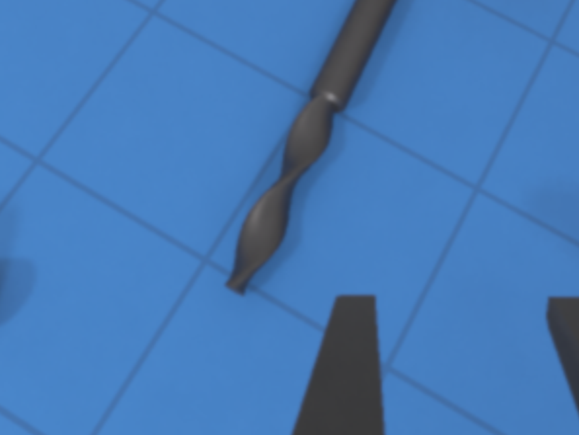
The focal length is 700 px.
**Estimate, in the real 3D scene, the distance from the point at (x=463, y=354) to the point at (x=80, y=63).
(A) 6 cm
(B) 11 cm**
(B) 11 cm

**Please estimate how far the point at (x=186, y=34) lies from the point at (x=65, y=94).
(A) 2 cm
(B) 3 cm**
(B) 3 cm

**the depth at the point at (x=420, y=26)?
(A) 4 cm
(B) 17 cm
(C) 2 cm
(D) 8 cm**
(B) 17 cm

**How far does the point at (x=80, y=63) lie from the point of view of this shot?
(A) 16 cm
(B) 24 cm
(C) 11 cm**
(A) 16 cm

